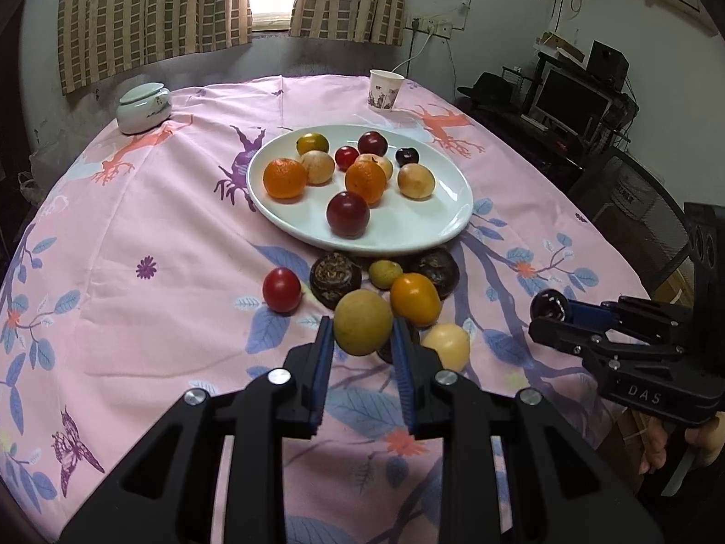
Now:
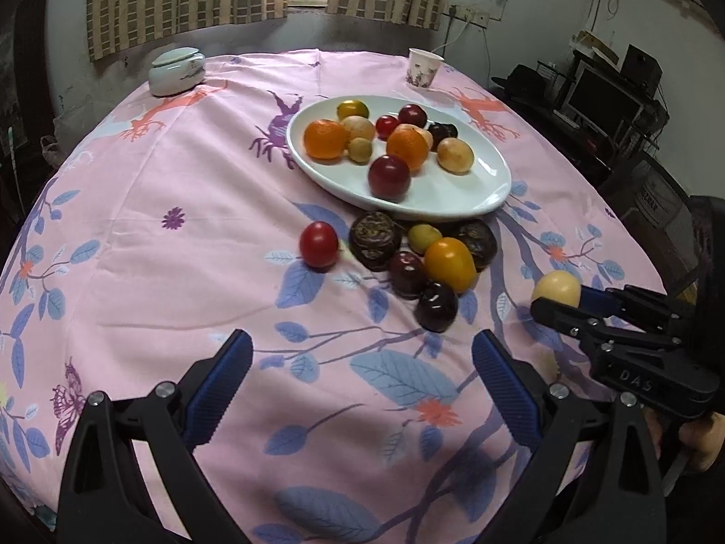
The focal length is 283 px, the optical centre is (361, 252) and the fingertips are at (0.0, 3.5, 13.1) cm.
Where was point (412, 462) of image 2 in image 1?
[382, 490]
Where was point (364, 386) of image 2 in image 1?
[333, 423]
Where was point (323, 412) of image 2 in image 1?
[296, 449]
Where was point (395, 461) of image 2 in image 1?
[367, 489]
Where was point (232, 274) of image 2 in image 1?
[203, 322]
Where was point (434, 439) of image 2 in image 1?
[400, 468]
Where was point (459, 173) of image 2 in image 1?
[420, 199]
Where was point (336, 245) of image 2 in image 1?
[298, 289]
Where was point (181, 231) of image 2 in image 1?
[154, 280]
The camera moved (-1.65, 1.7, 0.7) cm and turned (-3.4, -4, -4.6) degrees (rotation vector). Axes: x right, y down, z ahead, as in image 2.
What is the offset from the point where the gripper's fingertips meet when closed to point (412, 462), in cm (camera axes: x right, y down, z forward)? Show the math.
Match in image 1: (382, 490)
Lens distortion: too large to triangulate
Depth: about 11.3 cm
Right of the camera: about 2.6 cm
Down from the camera: about 10.7 cm
Offset = (right, down, depth) - fingertips = (2.6, 10.7, 11.3) - (0.0, 3.5, 13.1) = (2.6, 7.2, -1.8) cm
Between the fingers? no
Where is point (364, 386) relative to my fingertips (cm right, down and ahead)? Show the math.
Match in image 1: (333, 423)
Lens distortion: too large to triangulate
Depth: about 15.5 cm
Right of the camera: about 0.2 cm
Down from the camera: about 8.0 cm
Offset = (right, down, depth) - fingertips = (0.2, 8.0, 15.5) - (0.0, 3.5, 13.1) = (0.2, 4.5, 2.4) cm
Between the fingers? no
